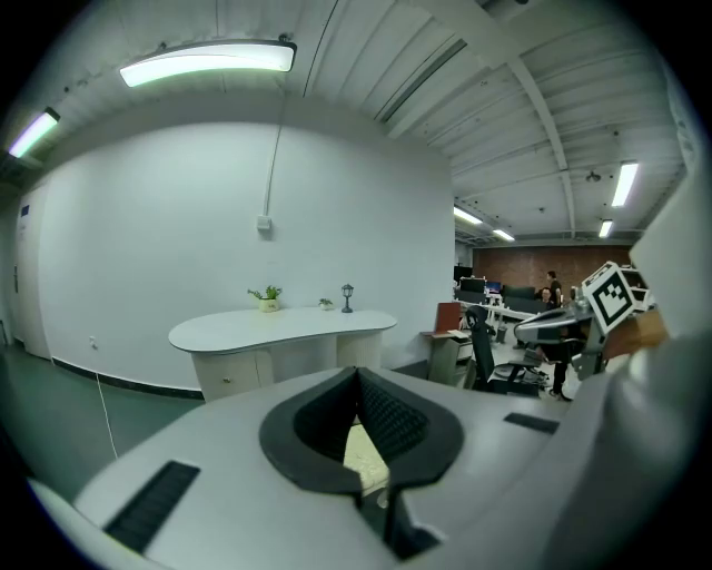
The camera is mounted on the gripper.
Of the pair point (481, 301) and point (369, 157), the one farther out is point (481, 301).
The range from the camera to point (289, 266) is 108cm.
The 3D distance between point (289, 266) and point (481, 301) comes to 363cm.
Measured from the camera, point (289, 352) is 113cm away.
Point (369, 157) lies at a distance from point (336, 202) of about 54cm.
